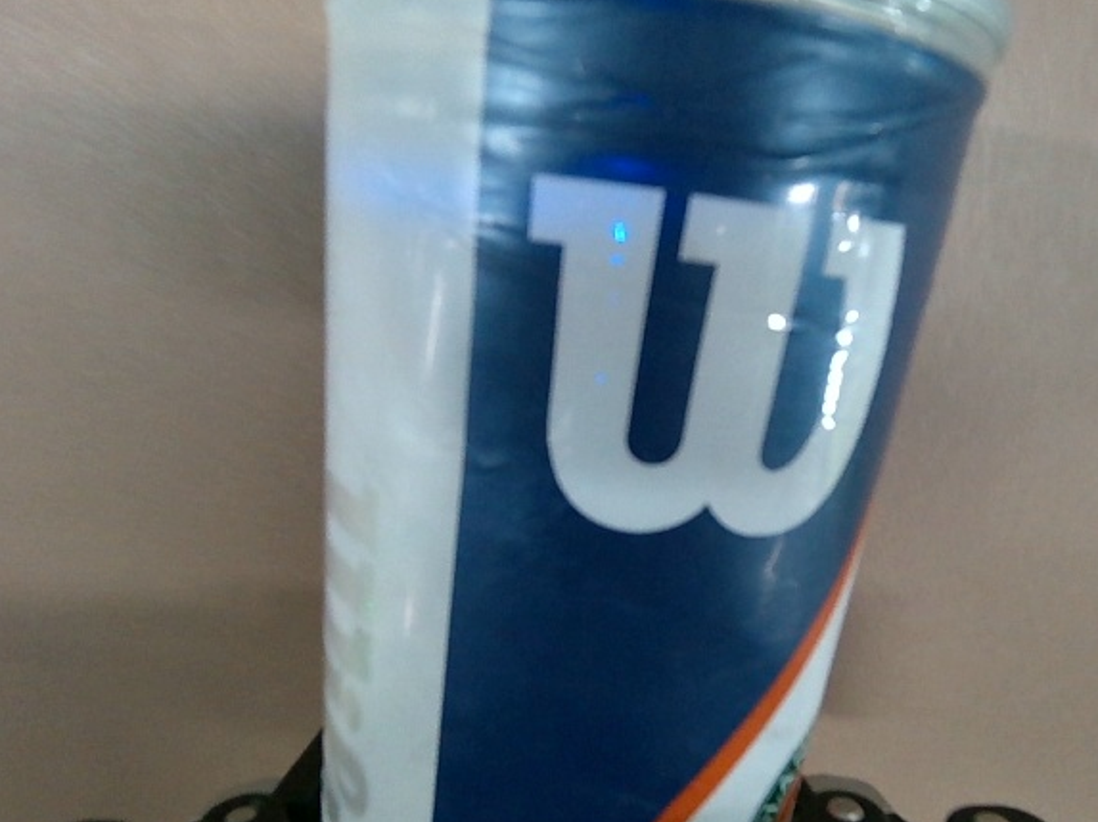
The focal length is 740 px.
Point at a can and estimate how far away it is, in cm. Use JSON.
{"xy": [639, 217], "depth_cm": 7.7}
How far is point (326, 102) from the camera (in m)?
0.126
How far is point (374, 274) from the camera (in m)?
0.082
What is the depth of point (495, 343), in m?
0.079
